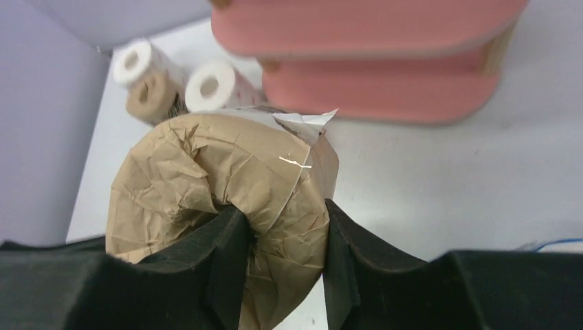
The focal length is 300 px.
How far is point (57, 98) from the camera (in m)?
0.78
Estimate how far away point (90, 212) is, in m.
0.71
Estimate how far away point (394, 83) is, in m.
0.48
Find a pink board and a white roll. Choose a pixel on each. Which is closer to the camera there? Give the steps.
Pink board: at (270, 29), depth ≈ 38.8 cm
White roll: at (219, 89), depth ≈ 50.5 cm
Compare the depths: 38.8 < 50.5
Closer: pink board
